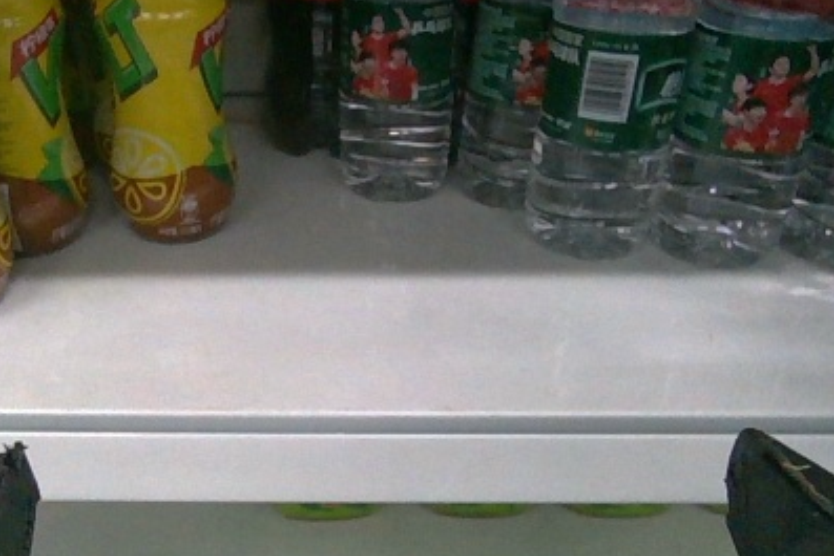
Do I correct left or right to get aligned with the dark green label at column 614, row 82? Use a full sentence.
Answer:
The lateral correction needed for the dark green label at column 614, row 82 is to the right.
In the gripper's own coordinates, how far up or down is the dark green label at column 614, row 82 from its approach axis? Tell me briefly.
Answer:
Move 3.9 cm down.
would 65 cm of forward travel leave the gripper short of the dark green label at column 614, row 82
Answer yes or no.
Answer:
No
